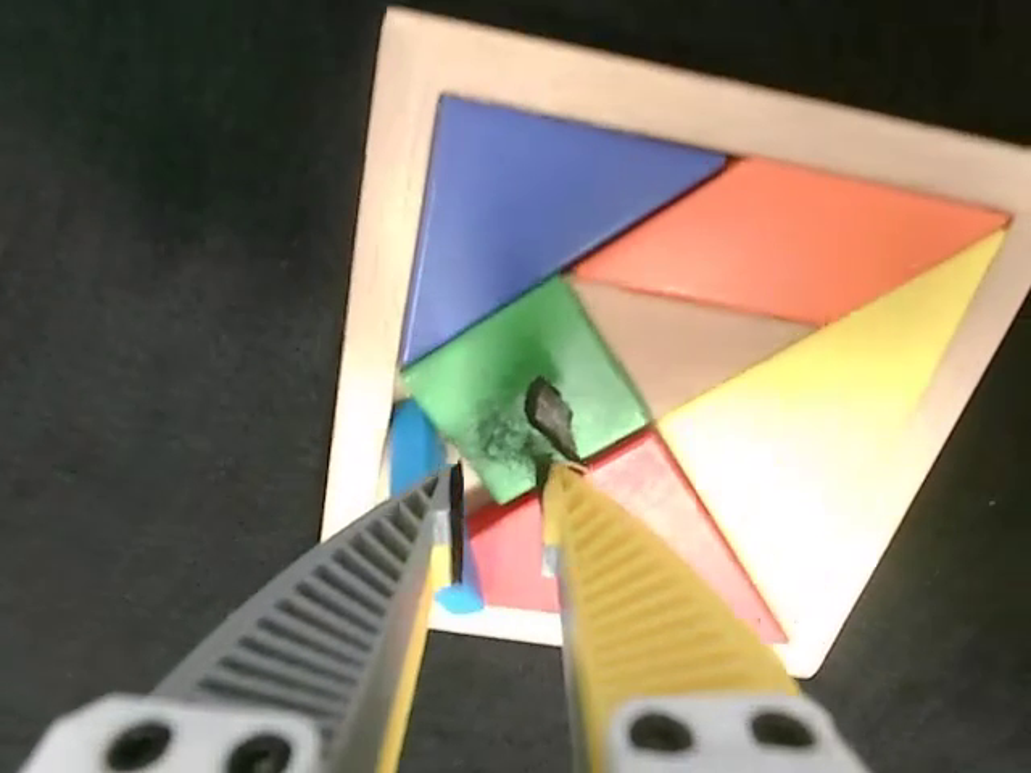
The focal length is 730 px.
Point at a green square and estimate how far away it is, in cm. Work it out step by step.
Location: (492, 379)
Endpoints: (449, 444), (607, 346)
Apparent size = sqrt((607 - 449)^2 + (444 - 346)^2) = 186 px
True size ≈ 3.5 cm
Distance from the camera = focal length * true size / apparent size = 730 * 3.5 / 186 = 13.7 cm
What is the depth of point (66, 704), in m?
0.185
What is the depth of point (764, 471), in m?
0.146
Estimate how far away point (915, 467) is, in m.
0.147
